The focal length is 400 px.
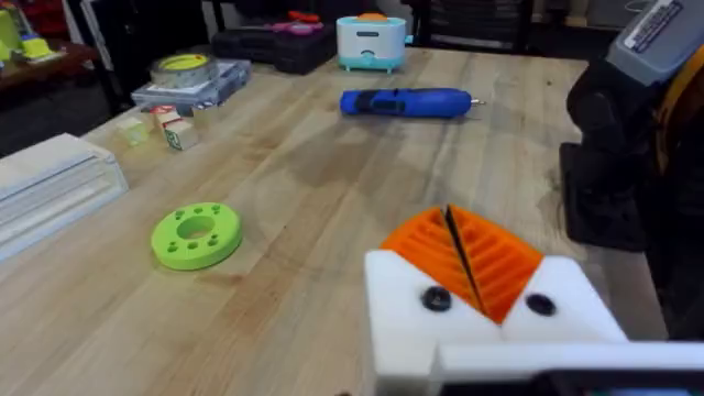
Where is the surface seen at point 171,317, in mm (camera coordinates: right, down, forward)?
(-155, 100, 348)

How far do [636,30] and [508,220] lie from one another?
0.20 m

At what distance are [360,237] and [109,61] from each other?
2610mm

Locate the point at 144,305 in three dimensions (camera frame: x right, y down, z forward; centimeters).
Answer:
(-18.4, 9.3, 36.0)

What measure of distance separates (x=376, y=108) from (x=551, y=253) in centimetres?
34.5

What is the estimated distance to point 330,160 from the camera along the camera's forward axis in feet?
1.80

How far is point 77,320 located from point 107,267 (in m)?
0.06

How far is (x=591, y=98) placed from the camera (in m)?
0.36

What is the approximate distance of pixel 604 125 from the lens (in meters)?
0.37

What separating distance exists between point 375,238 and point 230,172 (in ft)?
0.75

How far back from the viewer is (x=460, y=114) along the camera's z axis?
2.050 feet

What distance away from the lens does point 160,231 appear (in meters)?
0.41

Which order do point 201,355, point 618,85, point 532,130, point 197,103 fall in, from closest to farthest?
point 201,355 → point 618,85 → point 532,130 → point 197,103

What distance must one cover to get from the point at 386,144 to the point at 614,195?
28.4 centimetres

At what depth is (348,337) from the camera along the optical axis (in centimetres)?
32.7

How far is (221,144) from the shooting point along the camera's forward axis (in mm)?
591

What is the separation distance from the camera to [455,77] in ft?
2.54

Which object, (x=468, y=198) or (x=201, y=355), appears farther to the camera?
(x=468, y=198)

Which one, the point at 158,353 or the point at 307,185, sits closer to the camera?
the point at 158,353

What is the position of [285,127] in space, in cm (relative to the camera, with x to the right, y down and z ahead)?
(-10.0, -11.8, 63.1)

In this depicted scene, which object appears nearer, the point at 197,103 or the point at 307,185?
the point at 307,185

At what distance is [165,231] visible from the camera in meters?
0.41

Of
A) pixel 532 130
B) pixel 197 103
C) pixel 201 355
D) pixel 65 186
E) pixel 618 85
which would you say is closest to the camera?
pixel 201 355
